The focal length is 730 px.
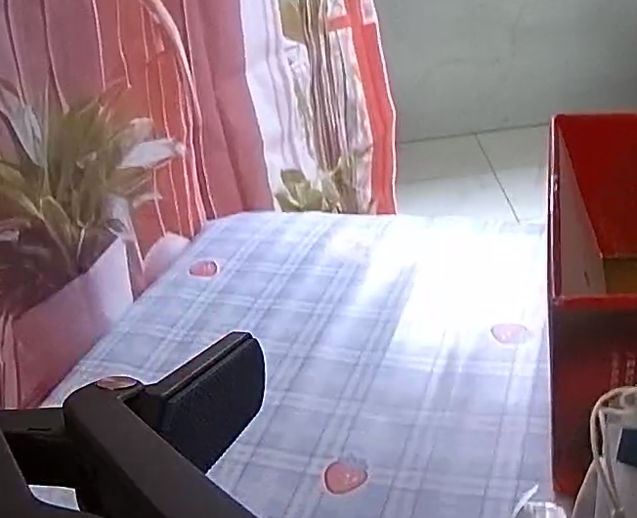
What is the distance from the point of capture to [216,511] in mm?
75

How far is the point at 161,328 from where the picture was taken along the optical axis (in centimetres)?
56.2

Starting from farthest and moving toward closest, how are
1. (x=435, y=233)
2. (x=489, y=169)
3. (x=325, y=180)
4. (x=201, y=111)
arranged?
(x=489, y=169)
(x=325, y=180)
(x=201, y=111)
(x=435, y=233)

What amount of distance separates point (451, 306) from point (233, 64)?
36.9cm

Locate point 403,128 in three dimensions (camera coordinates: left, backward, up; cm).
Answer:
(-25.3, -216.5, 39.0)

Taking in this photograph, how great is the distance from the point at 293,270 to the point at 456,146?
5.148 feet

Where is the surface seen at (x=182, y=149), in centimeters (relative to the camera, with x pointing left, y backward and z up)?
(13.0, -67.8, 10.0)

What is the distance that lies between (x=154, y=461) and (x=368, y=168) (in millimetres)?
1019

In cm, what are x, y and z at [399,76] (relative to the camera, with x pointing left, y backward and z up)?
(-22.9, -209.1, 53.2)

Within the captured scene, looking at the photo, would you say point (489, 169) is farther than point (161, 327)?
Yes

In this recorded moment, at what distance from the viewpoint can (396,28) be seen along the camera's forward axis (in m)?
2.025

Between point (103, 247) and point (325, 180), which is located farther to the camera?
point (325, 180)

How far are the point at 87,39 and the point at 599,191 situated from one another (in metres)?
0.404

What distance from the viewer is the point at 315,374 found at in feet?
1.604

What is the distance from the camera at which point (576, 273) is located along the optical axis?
38.1cm

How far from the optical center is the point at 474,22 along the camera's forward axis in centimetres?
200.0

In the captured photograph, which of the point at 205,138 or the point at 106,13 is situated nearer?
the point at 106,13

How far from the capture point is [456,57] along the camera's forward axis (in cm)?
205.4

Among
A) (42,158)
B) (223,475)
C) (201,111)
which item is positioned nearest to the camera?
(223,475)

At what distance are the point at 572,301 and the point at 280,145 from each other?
23.98 inches

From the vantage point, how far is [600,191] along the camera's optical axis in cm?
49.0

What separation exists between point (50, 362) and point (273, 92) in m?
0.437

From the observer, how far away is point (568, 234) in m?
0.388
